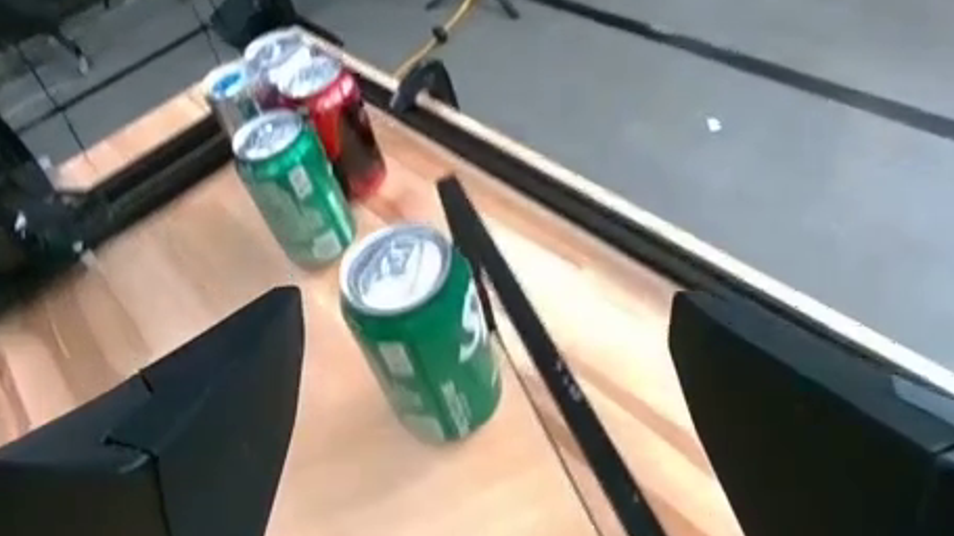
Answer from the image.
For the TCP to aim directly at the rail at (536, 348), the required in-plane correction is 3cm to the right and 9cm down.
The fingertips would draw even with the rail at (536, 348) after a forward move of 12cm.
